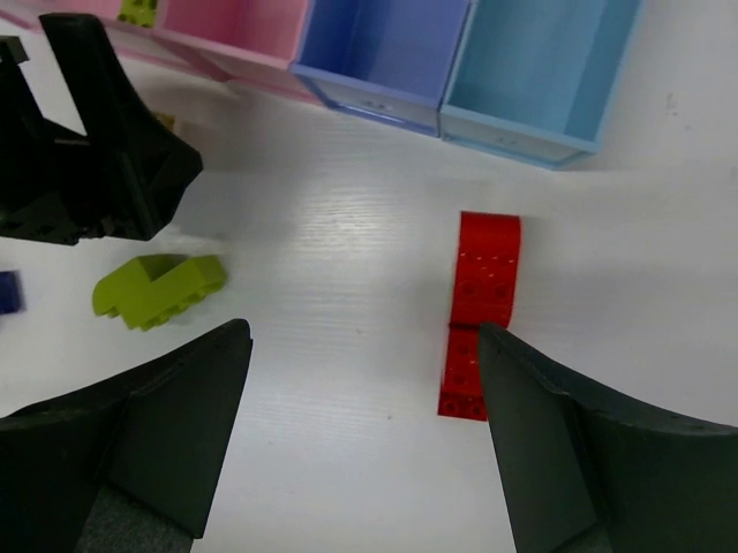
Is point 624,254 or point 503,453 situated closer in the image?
point 503,453

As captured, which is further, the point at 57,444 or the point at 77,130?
the point at 77,130

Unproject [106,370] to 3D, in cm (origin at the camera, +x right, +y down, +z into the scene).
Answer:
(-20.1, 7.2, 33.1)

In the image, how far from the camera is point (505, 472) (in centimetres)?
11.7

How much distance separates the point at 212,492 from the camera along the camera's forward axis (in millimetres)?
120

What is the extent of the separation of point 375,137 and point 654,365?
0.742 ft

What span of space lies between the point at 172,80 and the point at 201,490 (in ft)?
0.92

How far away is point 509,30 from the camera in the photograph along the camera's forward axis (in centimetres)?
26.8

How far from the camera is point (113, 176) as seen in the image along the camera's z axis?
0.21 meters

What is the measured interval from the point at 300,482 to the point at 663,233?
29.0cm

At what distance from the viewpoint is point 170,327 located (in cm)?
32.0

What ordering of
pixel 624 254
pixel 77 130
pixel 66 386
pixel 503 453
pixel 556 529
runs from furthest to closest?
1. pixel 66 386
2. pixel 77 130
3. pixel 624 254
4. pixel 503 453
5. pixel 556 529

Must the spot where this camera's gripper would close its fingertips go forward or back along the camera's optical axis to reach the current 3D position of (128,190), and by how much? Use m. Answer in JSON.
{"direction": "forward", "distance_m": 0.062}

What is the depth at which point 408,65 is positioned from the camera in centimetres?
27.8

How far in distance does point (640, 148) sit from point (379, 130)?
15.8 cm

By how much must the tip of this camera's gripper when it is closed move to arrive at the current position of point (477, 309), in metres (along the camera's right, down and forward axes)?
(0.057, 0.000, 0.086)

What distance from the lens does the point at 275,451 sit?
1.049ft

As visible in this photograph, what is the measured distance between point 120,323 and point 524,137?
297mm

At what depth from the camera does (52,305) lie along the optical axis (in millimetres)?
331

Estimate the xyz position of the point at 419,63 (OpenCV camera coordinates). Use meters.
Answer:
(0.024, -0.129, 0.277)

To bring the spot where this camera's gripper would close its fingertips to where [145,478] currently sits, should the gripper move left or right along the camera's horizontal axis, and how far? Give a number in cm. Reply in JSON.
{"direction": "left", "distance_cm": 3.9}

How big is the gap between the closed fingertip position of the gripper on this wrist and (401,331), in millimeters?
152

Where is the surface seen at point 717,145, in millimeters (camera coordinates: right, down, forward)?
(198, -75, 262)

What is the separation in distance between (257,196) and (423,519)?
248 millimetres

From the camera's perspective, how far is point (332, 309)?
303 millimetres

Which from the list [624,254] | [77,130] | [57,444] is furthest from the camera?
[77,130]

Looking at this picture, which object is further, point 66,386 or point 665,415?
point 66,386
